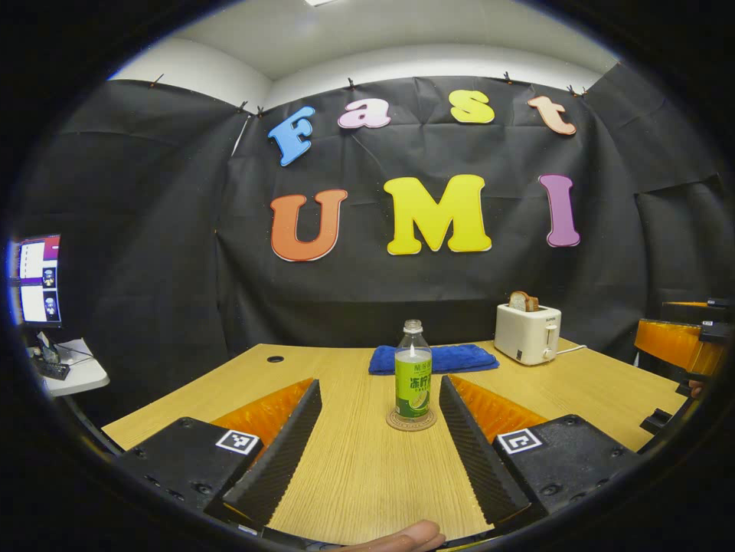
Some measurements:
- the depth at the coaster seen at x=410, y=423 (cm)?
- 30.9 centimeters.
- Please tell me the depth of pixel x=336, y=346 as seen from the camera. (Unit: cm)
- 77.5 centimeters.
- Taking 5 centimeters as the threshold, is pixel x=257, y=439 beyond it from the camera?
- Yes.
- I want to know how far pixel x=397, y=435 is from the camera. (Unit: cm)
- 28.3 centimeters.
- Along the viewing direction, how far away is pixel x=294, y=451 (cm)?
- 7.8 centimeters.
